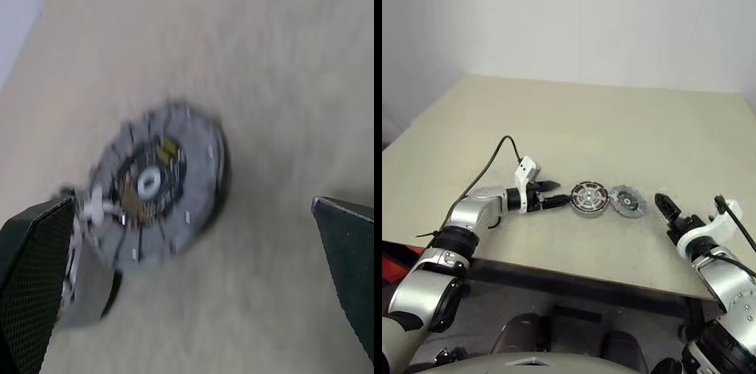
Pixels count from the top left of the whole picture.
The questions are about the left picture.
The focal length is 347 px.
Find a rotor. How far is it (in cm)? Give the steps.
Pixel: (153, 183)
Endpoints: (101, 259), (208, 116)
Span in the image = √((208 - 101)² + (259 - 116)²) = 179 px
Real span ≈ 8.5 cm
Distance from the camera = focal length · real span / span in the image = 347 · 8.5 / 179 = 16.5 cm
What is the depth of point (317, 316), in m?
0.100
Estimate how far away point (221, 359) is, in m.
0.124
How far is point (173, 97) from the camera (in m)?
0.189
